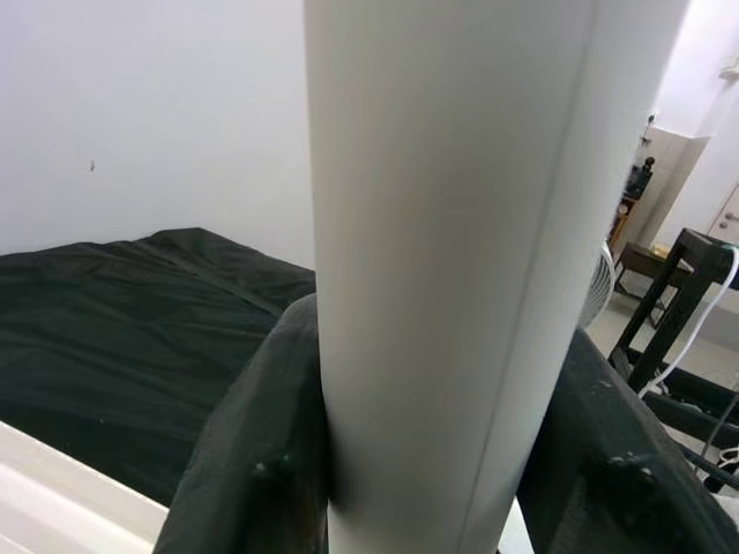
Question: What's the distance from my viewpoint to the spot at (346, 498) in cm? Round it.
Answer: around 7 centimetres

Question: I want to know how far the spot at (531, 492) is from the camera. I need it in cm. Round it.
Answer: around 7 centimetres

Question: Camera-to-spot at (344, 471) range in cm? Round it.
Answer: around 7 centimetres

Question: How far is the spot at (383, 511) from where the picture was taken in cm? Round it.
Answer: around 7 centimetres

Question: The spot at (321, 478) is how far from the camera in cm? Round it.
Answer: around 6 centimetres

